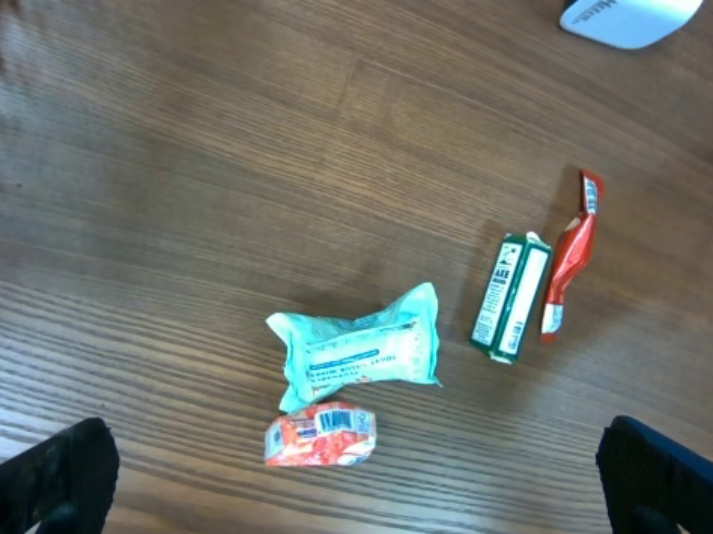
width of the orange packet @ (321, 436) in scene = 4.1 centimetres.
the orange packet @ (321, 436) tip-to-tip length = 7.4 centimetres.
